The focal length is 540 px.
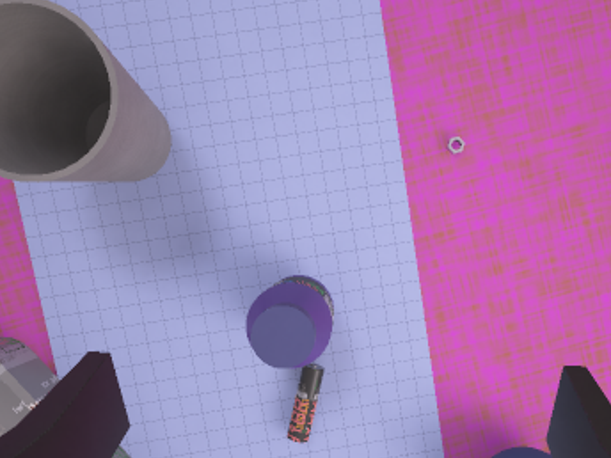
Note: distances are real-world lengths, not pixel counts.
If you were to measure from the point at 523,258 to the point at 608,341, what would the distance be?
0.275 ft

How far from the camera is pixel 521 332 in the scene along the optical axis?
34.3 cm

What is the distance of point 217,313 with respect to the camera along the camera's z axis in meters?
0.354

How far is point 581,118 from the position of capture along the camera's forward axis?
0.343 m

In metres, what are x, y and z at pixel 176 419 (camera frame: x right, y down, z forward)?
(-0.085, 0.127, 0.355)

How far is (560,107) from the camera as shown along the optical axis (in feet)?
1.129

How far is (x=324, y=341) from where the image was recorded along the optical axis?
27.4 centimetres

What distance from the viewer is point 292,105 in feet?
1.159

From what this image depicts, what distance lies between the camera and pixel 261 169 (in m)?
0.354

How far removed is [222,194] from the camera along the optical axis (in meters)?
0.355

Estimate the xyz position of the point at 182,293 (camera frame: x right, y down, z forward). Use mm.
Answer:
(-79, 43, 356)
